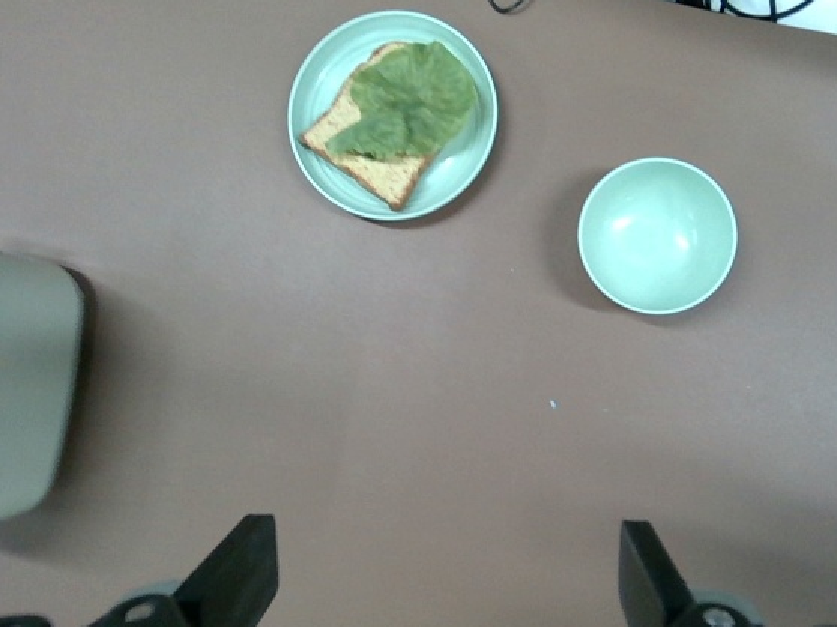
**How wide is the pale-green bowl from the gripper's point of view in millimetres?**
137

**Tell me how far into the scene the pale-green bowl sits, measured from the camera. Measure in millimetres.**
541

